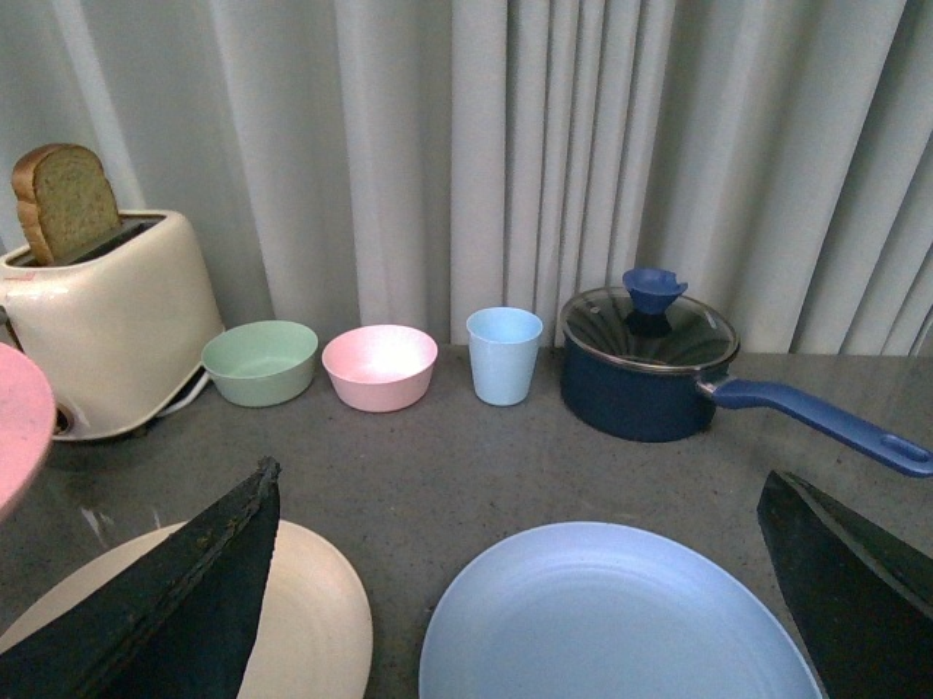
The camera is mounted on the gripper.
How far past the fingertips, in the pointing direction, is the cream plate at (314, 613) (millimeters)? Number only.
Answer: 160
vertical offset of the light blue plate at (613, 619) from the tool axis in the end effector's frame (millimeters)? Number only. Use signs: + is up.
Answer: -269
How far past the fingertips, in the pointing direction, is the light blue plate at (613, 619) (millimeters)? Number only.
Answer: 166
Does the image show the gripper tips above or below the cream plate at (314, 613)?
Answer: above
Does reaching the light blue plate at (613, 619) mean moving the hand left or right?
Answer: right
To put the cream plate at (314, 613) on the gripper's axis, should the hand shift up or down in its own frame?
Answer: down
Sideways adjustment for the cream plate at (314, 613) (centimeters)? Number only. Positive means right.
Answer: -10.6
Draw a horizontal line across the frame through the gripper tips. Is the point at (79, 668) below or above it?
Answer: below
